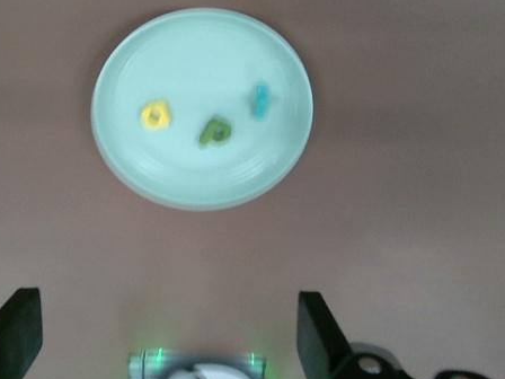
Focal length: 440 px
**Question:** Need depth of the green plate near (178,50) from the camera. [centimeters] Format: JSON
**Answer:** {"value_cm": 38.3}

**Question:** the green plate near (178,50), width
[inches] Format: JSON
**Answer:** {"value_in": 7.9}

